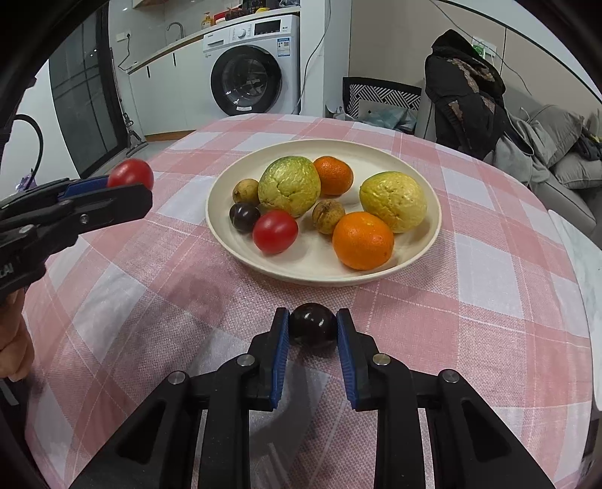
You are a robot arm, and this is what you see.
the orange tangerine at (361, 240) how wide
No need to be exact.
That'd be about 0.04 meters.
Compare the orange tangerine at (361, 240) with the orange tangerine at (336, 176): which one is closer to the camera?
The orange tangerine at (361, 240) is nearer.
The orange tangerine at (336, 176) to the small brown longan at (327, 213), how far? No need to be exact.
Straight line: 0.05 meters.
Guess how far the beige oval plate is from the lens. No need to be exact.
Approximately 0.16 meters.
